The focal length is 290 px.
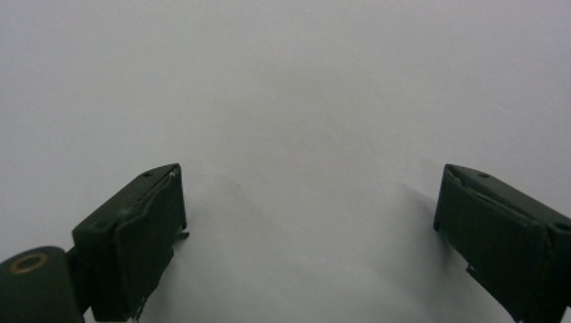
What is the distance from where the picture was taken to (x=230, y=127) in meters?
0.129

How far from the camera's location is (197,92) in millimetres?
136

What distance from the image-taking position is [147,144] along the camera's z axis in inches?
4.88

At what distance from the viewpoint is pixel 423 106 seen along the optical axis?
0.134 metres

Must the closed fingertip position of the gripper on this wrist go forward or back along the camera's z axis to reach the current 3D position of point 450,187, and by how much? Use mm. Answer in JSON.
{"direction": "back", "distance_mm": 27}

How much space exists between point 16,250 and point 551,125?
0.722 feet

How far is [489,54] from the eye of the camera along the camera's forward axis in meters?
0.147

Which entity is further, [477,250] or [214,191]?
[214,191]

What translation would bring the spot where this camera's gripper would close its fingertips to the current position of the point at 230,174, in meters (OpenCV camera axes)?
(-0.031, -0.001, 0.007)

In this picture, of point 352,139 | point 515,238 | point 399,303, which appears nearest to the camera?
point 515,238

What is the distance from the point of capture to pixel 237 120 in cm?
13.0

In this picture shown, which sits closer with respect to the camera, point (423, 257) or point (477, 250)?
point (477, 250)

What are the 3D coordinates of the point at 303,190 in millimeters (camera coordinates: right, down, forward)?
(7, 12, 118)

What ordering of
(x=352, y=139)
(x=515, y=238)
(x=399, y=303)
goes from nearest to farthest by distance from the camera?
(x=515, y=238) → (x=399, y=303) → (x=352, y=139)

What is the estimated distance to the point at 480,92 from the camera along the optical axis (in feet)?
0.449

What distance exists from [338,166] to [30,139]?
0.431ft

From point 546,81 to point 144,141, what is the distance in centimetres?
18.7

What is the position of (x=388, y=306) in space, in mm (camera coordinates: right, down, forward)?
(36, 51, 101)

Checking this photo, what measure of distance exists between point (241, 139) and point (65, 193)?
0.072 metres

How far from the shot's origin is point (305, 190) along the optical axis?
0.118 m

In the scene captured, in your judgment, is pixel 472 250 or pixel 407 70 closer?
pixel 472 250

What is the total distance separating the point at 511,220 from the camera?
6.5 centimetres

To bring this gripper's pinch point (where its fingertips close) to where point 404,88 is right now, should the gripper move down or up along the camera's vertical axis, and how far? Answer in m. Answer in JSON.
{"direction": "up", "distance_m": 0.041}

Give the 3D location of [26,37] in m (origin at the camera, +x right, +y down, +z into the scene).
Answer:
(-0.134, -0.064, 0.151)

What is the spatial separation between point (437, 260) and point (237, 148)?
0.089 m

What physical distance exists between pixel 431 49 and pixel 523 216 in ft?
0.368

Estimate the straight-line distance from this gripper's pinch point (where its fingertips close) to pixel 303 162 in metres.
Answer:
0.012
